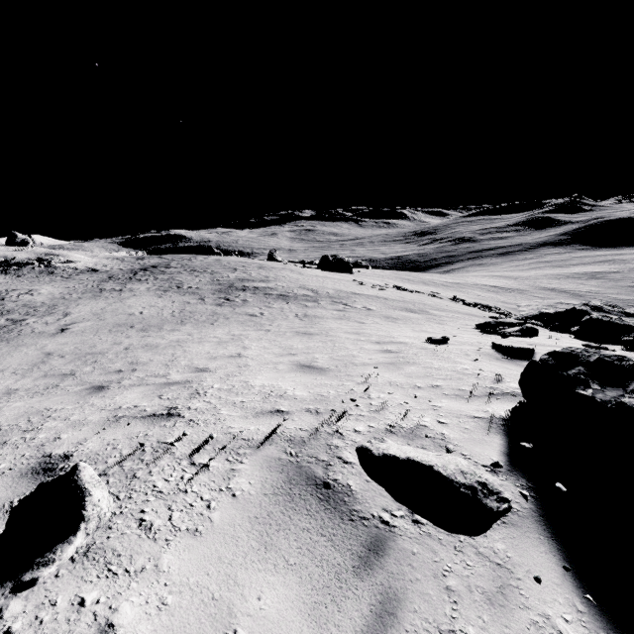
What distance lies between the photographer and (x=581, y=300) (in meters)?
43.6

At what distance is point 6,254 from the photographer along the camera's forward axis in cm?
4959

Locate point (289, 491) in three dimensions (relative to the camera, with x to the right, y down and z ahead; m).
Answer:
(-0.19, 1.21, 2.19)

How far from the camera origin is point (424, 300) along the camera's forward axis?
24766mm

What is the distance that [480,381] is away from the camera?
4.47 meters

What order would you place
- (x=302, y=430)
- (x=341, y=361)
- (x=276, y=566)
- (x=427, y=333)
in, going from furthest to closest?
(x=427, y=333) > (x=341, y=361) > (x=302, y=430) > (x=276, y=566)

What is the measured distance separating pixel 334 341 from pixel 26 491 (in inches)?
276

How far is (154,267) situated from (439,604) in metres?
50.1

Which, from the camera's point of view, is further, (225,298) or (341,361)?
(225,298)

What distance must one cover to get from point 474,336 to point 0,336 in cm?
1889

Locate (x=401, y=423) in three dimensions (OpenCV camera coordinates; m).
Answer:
(0.81, 1.02, 3.04)

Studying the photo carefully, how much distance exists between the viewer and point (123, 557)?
1600mm

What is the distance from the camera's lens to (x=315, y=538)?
1832 millimetres

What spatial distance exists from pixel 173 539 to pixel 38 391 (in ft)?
22.6

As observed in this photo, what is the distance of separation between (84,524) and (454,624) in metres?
1.94

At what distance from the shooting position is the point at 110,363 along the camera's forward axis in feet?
27.5

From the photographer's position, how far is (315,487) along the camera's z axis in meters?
2.22

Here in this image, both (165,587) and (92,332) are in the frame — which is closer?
(165,587)

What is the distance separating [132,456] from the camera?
266 centimetres

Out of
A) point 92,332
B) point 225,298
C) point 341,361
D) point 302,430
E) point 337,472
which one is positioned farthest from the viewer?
point 225,298

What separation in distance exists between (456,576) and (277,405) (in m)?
2.47

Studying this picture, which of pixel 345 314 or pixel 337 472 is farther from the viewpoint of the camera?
pixel 345 314

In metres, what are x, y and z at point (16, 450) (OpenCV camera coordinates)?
(-3.06, 1.36, 3.23)
